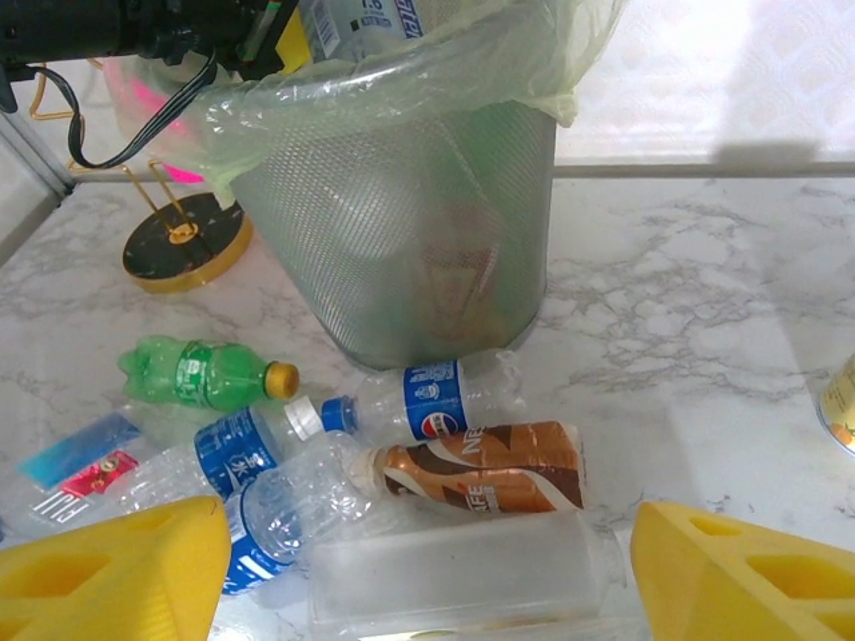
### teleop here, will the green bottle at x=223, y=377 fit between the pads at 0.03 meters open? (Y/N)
N

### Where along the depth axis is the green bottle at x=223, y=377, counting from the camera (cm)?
43.1

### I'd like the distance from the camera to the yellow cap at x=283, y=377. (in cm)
43.5

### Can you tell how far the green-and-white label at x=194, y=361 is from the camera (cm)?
43.6

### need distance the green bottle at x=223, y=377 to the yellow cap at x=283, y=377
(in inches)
1.9

